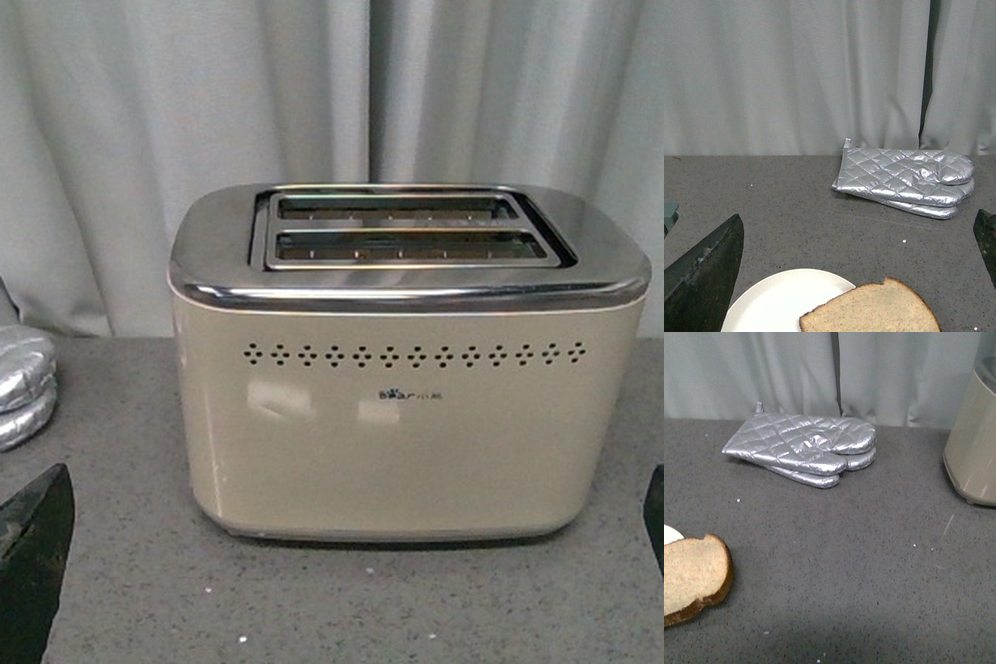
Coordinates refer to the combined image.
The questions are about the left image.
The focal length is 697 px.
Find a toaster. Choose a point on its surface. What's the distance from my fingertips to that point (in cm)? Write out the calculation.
Where the fingertips would meet: pixel (344, 483), depth ≈ 10.0 cm
Toaster: pixel (406, 363), depth ≈ 33.7 cm
Ahead = object depth - fingertip depth = 33.7 - 10.0 = 23.7 cm
Right of the fingertips ≈ 4.9 cm
Down from the fingertips ≈ -0.5 cm
Straight-line distance = √(ahead² + right² + down²) = √(23.7² + 4.9² + (-0.5)²) = 24.2 cm
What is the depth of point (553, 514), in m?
0.402
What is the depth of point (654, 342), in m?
0.618
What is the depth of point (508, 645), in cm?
36.2
